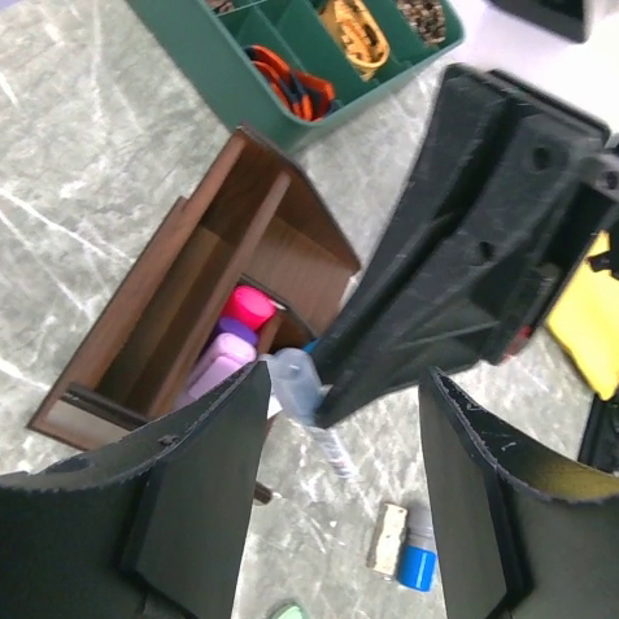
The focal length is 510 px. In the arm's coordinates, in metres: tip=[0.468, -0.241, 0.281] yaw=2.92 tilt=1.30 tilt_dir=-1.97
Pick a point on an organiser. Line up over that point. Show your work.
Organiser: at (204, 42)
Spot straight below the gripper: (314, 386)
Offset right in the picture ≈ -0.024 m
Offset up in the picture ≈ 0.307 m
Picture right, in the arm's axes = (cos(yaw), sin(yaw)) = (cos(2.92), sin(2.92)) = (-0.976, 0.220)
Picture up, in the arm's axes = (-sin(yaw), cos(yaw)) = (-0.220, -0.976)
Move = offset right × picture right + offset up × picture up = -0.024 × (-0.976, 0.220) + 0.307 × (-0.220, -0.976) = (-0.044, -0.305) m
Goal = tip + move = (0.468, -0.241) + (-0.044, -0.305) = (0.424, -0.546) m
Distance to move = √((-0.044)² + (-0.305)²) = 0.308 m
Already lined up (within 0.02 m)? 0.308 ≥ 0.02, so no
